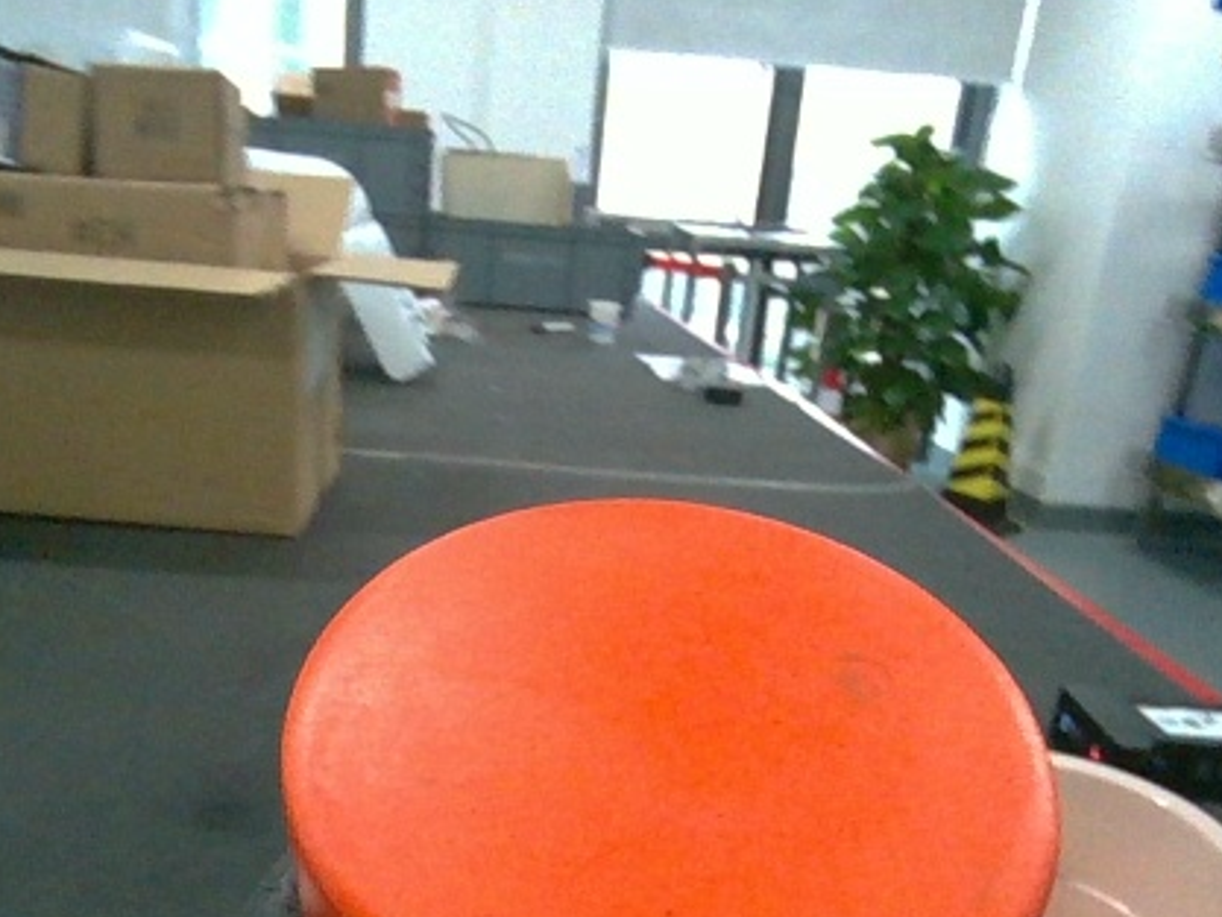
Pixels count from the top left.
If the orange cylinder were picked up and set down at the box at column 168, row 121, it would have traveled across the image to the left.
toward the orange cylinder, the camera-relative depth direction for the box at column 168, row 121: closer
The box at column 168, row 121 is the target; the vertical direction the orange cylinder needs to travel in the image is up.
